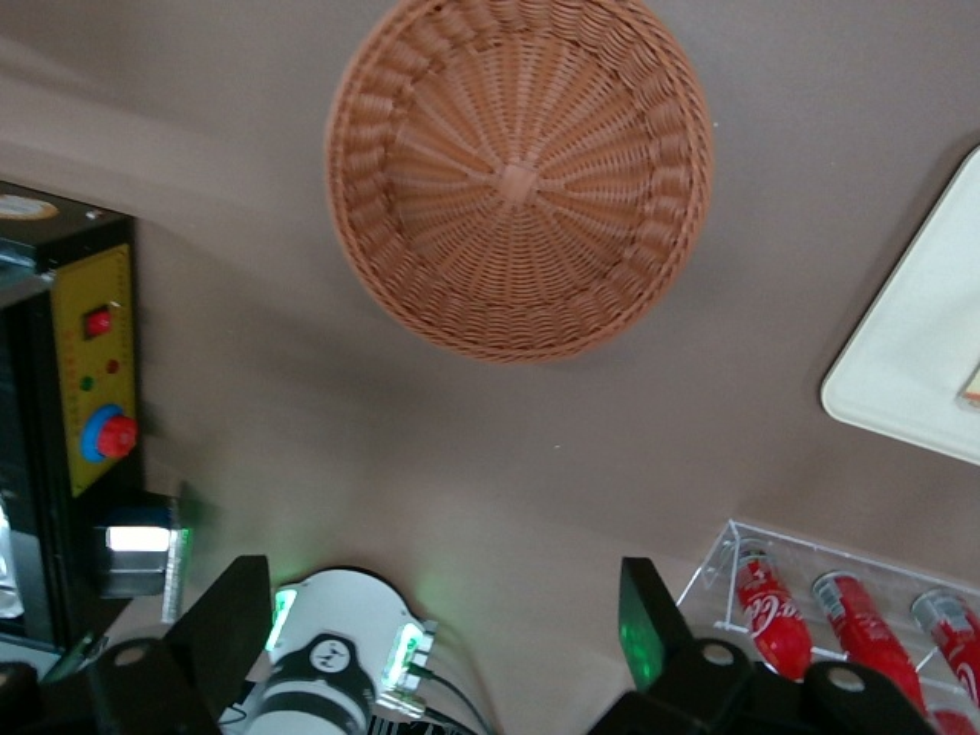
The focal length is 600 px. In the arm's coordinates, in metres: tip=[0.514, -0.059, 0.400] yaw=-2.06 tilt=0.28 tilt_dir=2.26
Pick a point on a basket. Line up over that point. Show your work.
Basket: pixel (518, 144)
Going straight down, the gripper lands at: (525, 251)
Offset right in the image ≈ -0.007 m
Offset up in the image ≈ 0.087 m
Image right, in the arm's axes = (cos(yaw), sin(yaw)) = (cos(-2.06), sin(-2.06)) = (-0.470, -0.883)
Image up, in the arm's axes = (-sin(yaw), cos(yaw)) = (0.883, -0.470)
Move = offset right × image right + offset up × image up = -0.007 × (-0.470, -0.883) + 0.087 × (0.883, -0.470) = (0.080, -0.035) m
Goal = tip + move = (0.514, -0.059) + (0.080, -0.035) = (0.594, -0.094) m
Distance to move = √(0.080² + (-0.035)²) = 0.087 m
Already lined up (within 0.02 m)? 0.087 ≥ 0.02, so no
